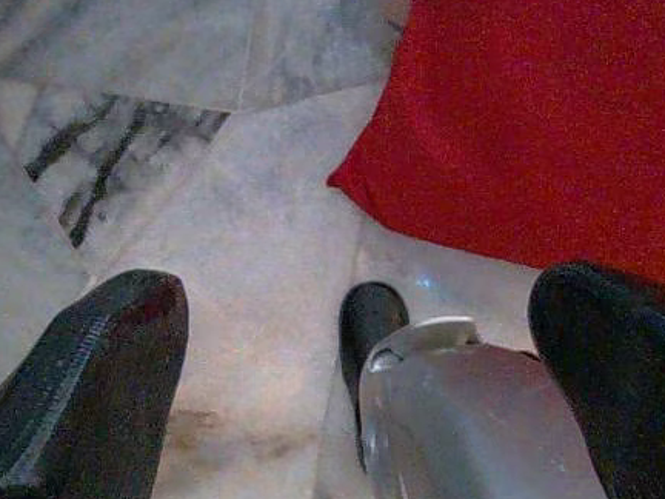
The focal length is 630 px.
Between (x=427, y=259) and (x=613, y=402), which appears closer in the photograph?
(x=613, y=402)

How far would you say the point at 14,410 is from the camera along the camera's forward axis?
0.206 ft

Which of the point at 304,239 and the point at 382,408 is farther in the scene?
the point at 304,239

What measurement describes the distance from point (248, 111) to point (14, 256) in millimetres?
278

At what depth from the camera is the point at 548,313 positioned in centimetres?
10.2

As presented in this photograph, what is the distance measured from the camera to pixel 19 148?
2.028 feet

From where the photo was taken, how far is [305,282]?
617 millimetres

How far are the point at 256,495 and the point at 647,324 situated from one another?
1.992 feet

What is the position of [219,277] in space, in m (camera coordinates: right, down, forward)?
(-0.113, 0.028, 0.618)

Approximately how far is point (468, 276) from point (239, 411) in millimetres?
264

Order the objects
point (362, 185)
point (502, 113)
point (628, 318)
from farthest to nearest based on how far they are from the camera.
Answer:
1. point (362, 185)
2. point (502, 113)
3. point (628, 318)

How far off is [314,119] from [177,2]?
0.586ft

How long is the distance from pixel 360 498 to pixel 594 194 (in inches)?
14.58

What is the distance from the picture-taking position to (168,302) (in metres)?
0.09

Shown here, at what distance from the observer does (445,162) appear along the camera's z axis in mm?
470

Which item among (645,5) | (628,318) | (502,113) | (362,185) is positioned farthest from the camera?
(362,185)

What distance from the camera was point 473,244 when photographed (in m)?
0.57

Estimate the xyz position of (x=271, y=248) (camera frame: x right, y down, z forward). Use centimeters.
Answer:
(-6.1, -0.1, 61.6)

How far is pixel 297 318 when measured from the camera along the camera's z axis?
61.8 cm

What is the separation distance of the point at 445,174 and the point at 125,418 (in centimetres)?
42.9

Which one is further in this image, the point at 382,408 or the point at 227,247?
the point at 227,247

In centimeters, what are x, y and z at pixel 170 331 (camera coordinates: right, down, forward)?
(-2.5, 1.3, 9.6)

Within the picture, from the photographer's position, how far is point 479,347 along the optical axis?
0.968 ft
